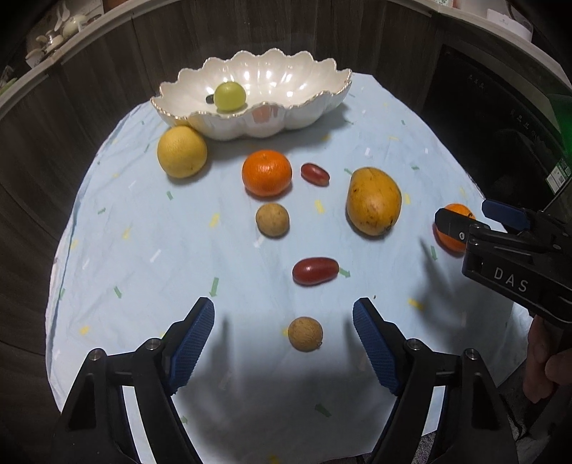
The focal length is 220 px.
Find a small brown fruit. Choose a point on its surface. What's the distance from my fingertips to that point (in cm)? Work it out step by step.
Where the fingertips would meet: at (283, 300), depth ≈ 13.1 cm
Small brown fruit: at (305, 333), depth ≈ 12.6 cm
Ahead = object depth − fingertip depth = 12.6 − 13.1 = -0.5 cm
Right of the fingertips ≈ 1.3 cm
Down from the fingertips ≈ 2.0 cm
Distance = √(ahead² + right² + down²) = √((-0.5)² + 1.3² + 2.0²) = 2.4 cm
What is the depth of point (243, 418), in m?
0.110
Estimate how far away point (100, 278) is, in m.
0.156
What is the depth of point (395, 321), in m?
0.142
